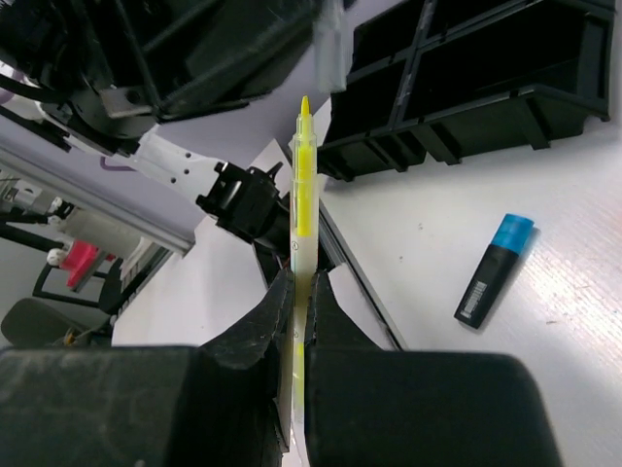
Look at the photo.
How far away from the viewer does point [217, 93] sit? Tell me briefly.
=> Looks like 5.9 inches.
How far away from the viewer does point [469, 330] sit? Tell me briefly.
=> Looks like 12.8 inches.
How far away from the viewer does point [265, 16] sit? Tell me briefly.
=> Looks like 4.6 inches.
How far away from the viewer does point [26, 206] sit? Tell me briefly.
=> Looks like 33.2 inches.
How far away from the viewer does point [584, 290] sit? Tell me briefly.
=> Looks like 11.1 inches.
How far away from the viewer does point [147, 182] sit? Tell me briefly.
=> Looks like 29.1 inches.
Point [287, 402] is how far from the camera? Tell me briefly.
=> Depth: 2.0 inches.
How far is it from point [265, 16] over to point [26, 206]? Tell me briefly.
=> approx 38.1 inches
